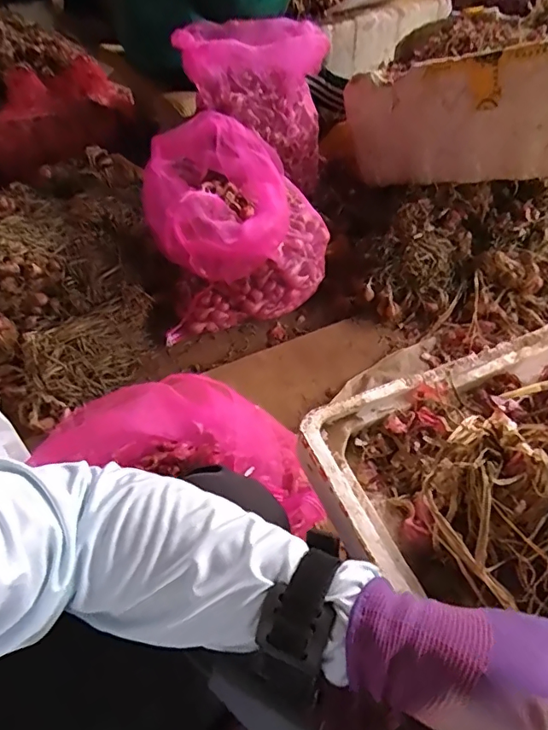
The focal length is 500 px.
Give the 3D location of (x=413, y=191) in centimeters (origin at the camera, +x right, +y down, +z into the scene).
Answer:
(34.3, -42.7, 123.1)

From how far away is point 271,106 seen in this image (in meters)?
1.150

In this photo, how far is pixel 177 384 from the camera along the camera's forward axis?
673mm

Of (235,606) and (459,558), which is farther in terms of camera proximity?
(459,558)

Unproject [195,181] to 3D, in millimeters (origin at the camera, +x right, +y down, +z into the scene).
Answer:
(-167, -390, 1062)

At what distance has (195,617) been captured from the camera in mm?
272

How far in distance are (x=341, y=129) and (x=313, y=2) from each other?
0.429 meters

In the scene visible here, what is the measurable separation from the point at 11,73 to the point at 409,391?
1.657 meters

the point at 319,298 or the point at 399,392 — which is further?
the point at 319,298

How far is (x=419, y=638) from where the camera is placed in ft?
0.782

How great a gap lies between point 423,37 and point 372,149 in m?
0.376

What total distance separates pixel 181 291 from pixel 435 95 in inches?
28.77

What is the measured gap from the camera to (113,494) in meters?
0.296

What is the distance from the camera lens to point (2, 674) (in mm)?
385

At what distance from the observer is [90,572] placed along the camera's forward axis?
28.7cm

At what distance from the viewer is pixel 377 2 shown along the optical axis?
1555 millimetres

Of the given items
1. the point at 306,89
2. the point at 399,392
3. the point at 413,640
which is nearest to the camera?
the point at 413,640

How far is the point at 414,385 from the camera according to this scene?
47.4cm

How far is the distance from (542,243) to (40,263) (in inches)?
42.57

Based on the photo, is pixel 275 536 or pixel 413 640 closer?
pixel 413 640

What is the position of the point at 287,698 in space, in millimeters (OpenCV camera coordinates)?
(7, 175, 262)

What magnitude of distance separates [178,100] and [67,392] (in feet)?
2.759

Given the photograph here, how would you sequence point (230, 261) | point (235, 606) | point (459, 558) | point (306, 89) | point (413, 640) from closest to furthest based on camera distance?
point (413, 640)
point (235, 606)
point (459, 558)
point (230, 261)
point (306, 89)
